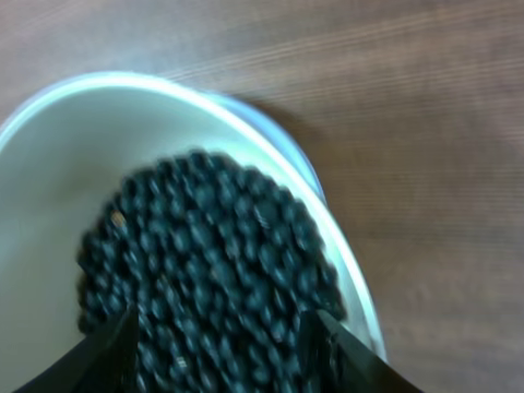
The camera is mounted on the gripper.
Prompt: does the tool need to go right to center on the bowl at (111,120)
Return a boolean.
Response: False

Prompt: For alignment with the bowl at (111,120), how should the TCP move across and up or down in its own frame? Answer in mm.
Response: The gripper should go 50 mm left and 36 mm up.

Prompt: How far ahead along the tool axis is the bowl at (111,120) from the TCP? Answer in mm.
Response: Looks like 84 mm.

